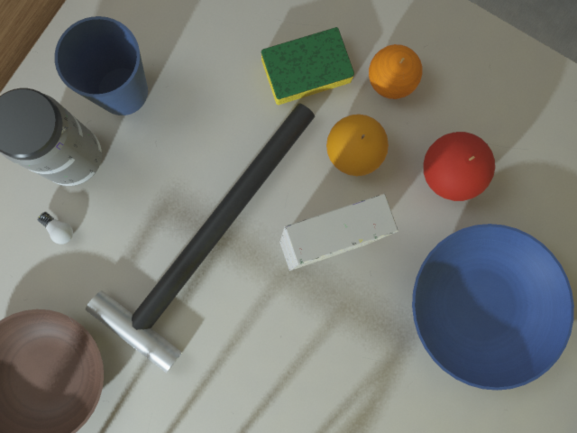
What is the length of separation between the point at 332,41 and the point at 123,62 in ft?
0.785

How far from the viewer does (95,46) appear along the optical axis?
0.605 m

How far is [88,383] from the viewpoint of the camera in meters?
0.608

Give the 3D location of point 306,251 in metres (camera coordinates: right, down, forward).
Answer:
(0.015, 0.029, 0.472)

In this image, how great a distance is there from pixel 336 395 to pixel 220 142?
0.313 meters

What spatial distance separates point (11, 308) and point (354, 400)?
1.283 feet

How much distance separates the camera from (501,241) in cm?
63.2

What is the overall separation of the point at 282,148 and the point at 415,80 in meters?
0.164

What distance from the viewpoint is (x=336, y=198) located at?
65.3 cm

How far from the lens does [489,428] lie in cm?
62.8

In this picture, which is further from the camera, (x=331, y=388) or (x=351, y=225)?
(x=331, y=388)

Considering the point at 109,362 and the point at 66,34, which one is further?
the point at 109,362

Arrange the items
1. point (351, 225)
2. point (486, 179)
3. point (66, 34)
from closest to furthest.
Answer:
point (351, 225), point (66, 34), point (486, 179)

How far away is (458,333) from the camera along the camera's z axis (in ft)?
2.084

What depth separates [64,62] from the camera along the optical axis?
572 millimetres

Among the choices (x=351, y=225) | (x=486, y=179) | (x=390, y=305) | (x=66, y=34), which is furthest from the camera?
(x=390, y=305)

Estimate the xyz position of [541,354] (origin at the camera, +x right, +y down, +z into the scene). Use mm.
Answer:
(273, 150, 614)

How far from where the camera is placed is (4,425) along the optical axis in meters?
0.590

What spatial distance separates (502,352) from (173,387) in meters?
0.365

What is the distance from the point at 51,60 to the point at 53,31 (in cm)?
3.6

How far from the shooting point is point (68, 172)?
1.924ft

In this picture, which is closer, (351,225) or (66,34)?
(351,225)

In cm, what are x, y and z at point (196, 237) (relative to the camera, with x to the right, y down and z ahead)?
(-10.1, 2.3, 61.9)
